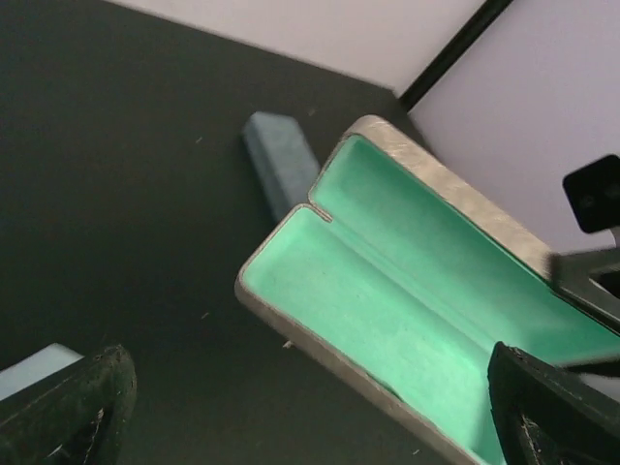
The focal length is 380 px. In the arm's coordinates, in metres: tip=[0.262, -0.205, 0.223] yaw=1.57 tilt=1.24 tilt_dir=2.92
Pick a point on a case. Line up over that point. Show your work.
Case: at (397, 276)
Where the gripper would land: below the picture
Offset right in the picture ≈ 0.074 m
Offset up in the picture ≈ 0.078 m
Picture right, in the arm's axes = (cos(yaw), sin(yaw)) = (cos(1.57), sin(1.57)) = (0.001, 1.000)
Picture up, in the arm's axes = (-sin(yaw), cos(yaw)) = (-1.000, 0.001)
Move = offset right × picture right + offset up × picture up = 0.074 × (0.001, 1.000) + 0.078 × (-1.000, 0.001) = (-0.078, 0.074) m
Goal = tip + move = (0.262, -0.205) + (-0.078, 0.074) = (0.184, -0.131) m
Length of the move = √((-0.078)² + 0.074²) = 0.108 m
Lined up already (within 0.02 m)? 0.108 ≥ 0.02, so no
